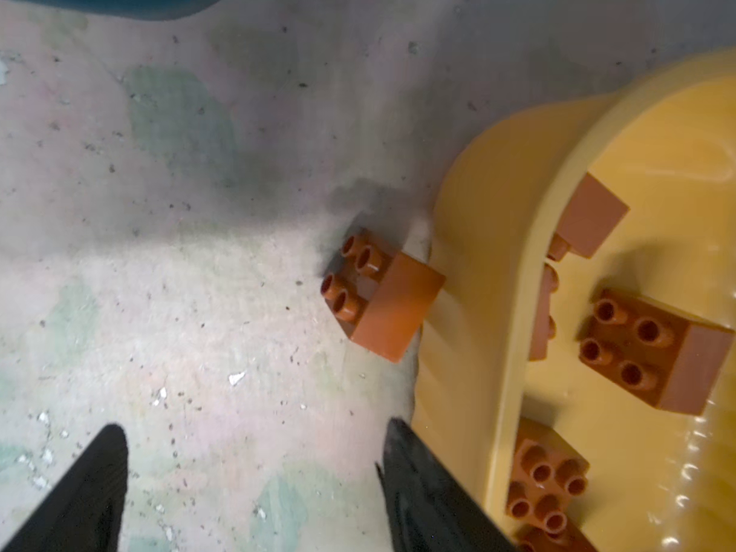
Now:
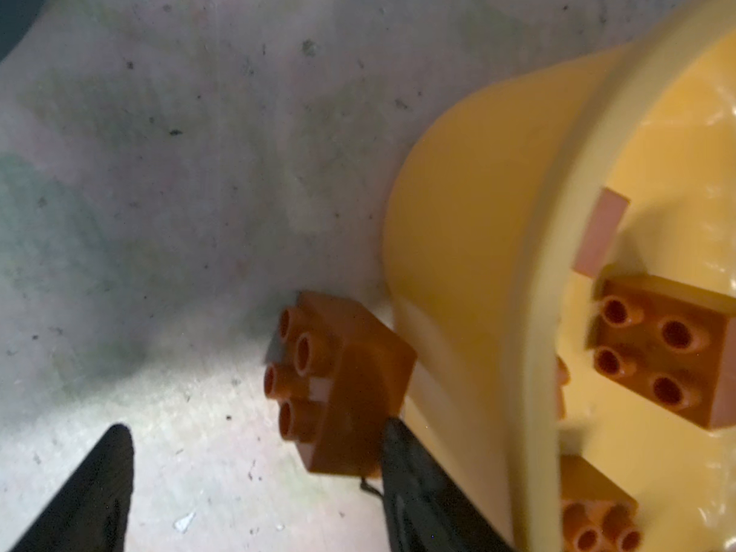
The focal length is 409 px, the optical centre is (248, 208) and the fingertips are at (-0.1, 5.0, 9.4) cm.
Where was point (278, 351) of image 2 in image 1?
[339, 264]
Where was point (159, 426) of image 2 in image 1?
[237, 299]
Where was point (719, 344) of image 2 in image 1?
[679, 343]
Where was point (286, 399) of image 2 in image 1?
[342, 292]
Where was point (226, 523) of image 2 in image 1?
[265, 389]
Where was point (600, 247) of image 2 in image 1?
[594, 238]
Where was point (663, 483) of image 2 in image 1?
[618, 478]
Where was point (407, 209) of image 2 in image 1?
[461, 180]
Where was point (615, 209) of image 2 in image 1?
[612, 209]
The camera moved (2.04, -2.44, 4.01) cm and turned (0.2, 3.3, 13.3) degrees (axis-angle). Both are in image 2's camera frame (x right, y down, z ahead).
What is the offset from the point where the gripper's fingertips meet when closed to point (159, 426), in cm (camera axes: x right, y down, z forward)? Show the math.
In image 1: (237, 299)
Lens distortion: small
Without the rotation = (237, 299) rotated by (-0.2, -3.3, -13.3) degrees = (235, 303)
Disparity in y = 303 - 426 = -123 px
Pixels from centre = 303 - 208 = 95 px
Depth = (focal length · move down - pixels from centre · move ahead) / disparity = (409 · (-2.44) - 95 · 4.01) / (-123) = (-997.96 - 380.95) / (-123) = -1378.91 / (-123) = 11.2 cm
Right of the camera ≈ -2.5 cm
Down from the camera ≈ 5.6 cm
Offset = (right, down, depth) - fingertips = (-2.5, 5.6, 11.2) - (-0.1, 5.0, 9.4) = (-2.4, 0.6, 1.8) cm
Between the fingers? maybe
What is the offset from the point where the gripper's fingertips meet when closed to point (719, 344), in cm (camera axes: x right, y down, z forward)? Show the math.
In image 1: (679, 343)
Lens distortion: small
Without the rotation = (679, 343) rotated by (-0.2, -3.3, -13.3) degrees = (650, 242)
Disparity in y = 242 - 344 = -102 px
Pixels from centre = 242 - 208 = 34 px
Depth = (focal length · move down - pixels from centre · move ahead) / disparity = (409 · (-2.44) - 34 · 4.01) / (-102) = (-997.96 - 136.34) / (-102) = -1134.3 / (-102) = 11.1 cm
Right of the camera ≈ 12.9 cm
Down from the camera ≈ 3.4 cm
Offset = (right, down, depth) - fingertips = (12.9, 3.4, 11.1) - (-0.1, 5.0, 9.4) = (13.0, -1.6, 1.7) cm
Between the fingers? no
